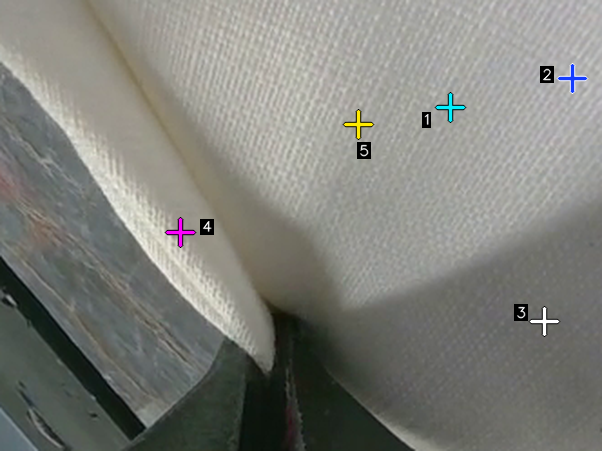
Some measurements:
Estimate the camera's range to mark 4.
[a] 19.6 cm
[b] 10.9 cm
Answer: b
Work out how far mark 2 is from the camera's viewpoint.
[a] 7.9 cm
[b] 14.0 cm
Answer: a
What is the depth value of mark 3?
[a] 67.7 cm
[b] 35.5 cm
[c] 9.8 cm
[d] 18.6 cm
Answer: c
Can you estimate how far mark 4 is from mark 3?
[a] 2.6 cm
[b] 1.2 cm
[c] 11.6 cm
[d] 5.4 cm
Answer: d
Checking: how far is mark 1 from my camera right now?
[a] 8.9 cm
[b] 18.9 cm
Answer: a
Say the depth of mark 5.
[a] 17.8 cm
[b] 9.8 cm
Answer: b
